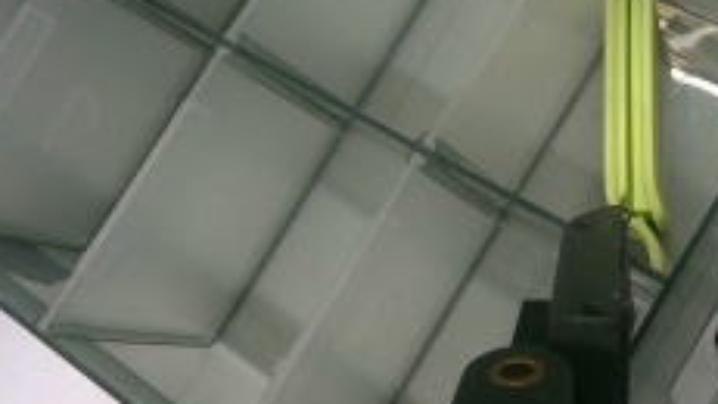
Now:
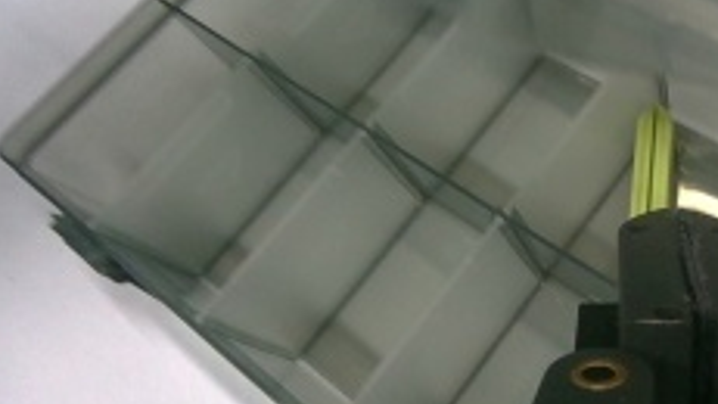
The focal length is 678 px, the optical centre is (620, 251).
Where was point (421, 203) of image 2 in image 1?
[338, 134]
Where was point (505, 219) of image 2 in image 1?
[426, 155]
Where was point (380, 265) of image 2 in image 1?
[299, 217]
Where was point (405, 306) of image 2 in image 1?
[335, 266]
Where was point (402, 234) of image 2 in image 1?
[321, 174]
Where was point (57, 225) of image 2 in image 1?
out of view
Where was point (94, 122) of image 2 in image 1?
out of view
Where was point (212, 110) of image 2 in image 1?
[27, 33]
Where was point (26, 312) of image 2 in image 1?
out of view
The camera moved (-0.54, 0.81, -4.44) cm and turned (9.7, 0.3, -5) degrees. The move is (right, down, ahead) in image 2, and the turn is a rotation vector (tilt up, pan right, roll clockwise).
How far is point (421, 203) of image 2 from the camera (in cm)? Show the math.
Match in image 1: (338, 134)
Lens distortion: small
Corrected for the turn = (338, 134) rotated by (-9.7, -0.3, 5) degrees = (345, 226)
Parallax in x = 345 - 421 = -76 px
Pixels from centre = 345 - 620 = -275 px
Depth = (focal length * move right - pixels from centre * move ahead) / parallax = (678 * (-0.54) - (-275) * (-4.44)) / (-76) = (-366.12 - 1221) / (-76) = -1587.12 / (-76) = 20.9 cm
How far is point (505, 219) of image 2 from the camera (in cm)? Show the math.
Match in image 1: (426, 155)
Lens distortion: small
Corrected for the turn = (426, 155) rotated by (-9.7, -0.3, 5) degrees = (428, 254)
Parallax in x = 428 - 505 = -77 px
Pixels from centre = 428 - 620 = -192 px
Depth = (focal length * move right - pixels from centre * move ahead) / parallax = (678 * (-0.54) - (-192) * (-4.44)) / (-77) = (-366.12 - 852.48) / (-77) = -1218.6 / (-77) = 15.8 cm
